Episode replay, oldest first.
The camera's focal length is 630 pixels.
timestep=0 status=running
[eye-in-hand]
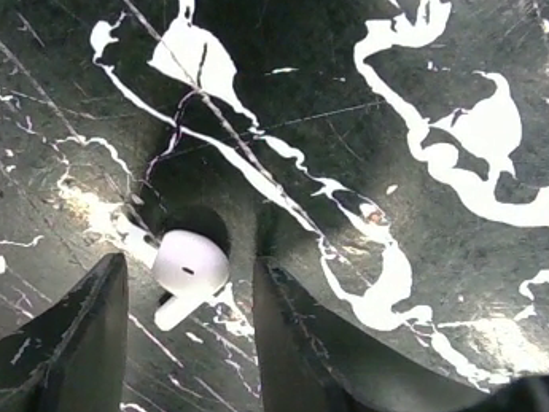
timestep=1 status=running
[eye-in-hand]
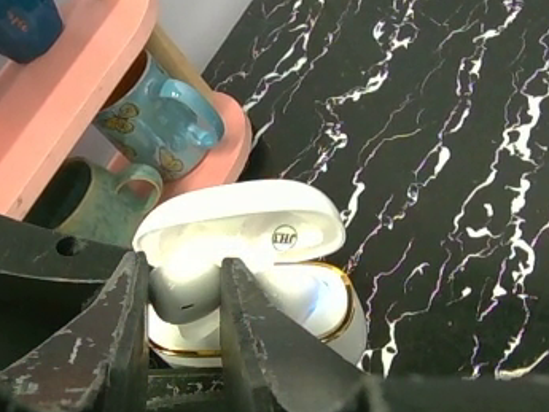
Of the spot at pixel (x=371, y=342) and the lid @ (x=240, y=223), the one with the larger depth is the spot at pixel (x=371, y=342).
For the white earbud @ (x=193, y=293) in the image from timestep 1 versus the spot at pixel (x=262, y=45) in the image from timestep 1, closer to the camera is the white earbud @ (x=193, y=293) in the image from timestep 1.
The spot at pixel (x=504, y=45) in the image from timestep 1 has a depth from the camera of 563 millimetres.
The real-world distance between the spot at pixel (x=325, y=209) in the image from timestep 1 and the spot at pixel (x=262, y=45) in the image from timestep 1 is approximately 626 millimetres.
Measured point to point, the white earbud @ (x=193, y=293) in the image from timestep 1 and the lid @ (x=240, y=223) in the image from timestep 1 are 21 millimetres apart.
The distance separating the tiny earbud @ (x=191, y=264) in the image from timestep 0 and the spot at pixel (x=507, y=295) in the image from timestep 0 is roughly 76 millimetres.
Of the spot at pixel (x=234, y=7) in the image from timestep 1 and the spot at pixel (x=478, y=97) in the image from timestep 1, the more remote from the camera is the spot at pixel (x=234, y=7) in the image from timestep 1.
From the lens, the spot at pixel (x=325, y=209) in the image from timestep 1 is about 146 millimetres away.
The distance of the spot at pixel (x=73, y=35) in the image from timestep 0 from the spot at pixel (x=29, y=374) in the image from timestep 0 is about 76 millimetres.
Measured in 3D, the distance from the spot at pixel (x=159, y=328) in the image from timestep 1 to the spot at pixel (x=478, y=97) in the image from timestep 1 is 455 millimetres.
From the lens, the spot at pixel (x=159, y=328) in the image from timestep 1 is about 152 millimetres away.
